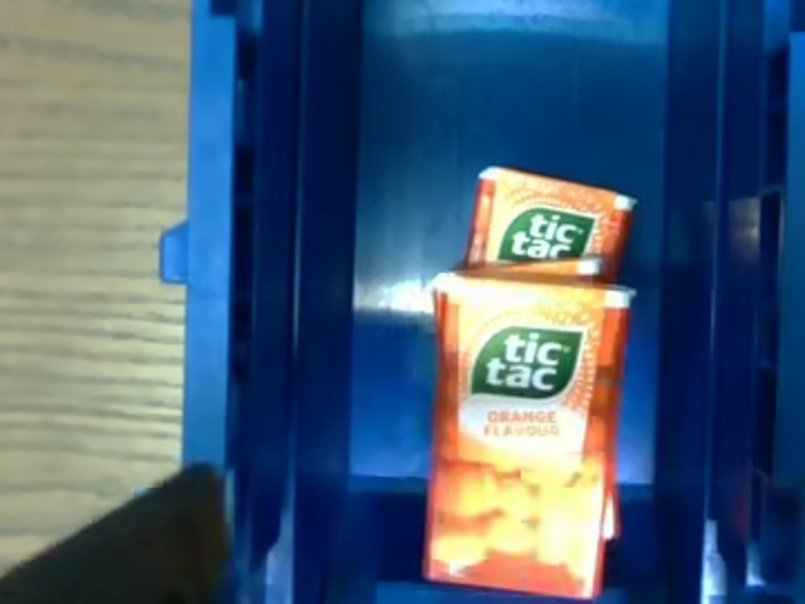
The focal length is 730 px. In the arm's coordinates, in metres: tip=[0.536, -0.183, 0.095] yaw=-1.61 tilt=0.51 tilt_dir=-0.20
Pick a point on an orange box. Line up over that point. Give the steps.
Orange box: pixel (528, 332)
Going straight down, the gripper lands at: (501, 433)
Offset right in the image ~ 0.005 m
Offset up in the image ~ 0.020 m
Image right, in the arm's axes = (cos(yaw), sin(yaw)) = (cos(-1.61), sin(-1.61)) = (-0.039, -0.999)
Image up, in the arm's axes = (-sin(yaw), cos(yaw)) = (0.999, -0.039)
Move = offset right * image right + offset up * image up = 0.005 * (-0.039, -0.999) + 0.020 * (0.999, -0.039) = (0.020, -0.006) m
New position = tip + move = (0.536, -0.183) + (0.020, -0.006) = (0.556, -0.189) m
Length of the move = sqrt(0.020**2 + (-0.006)**2) = 0.021 m
Lined up to begin with (within 0.02 m)? 0.021 >= 0.02, so no
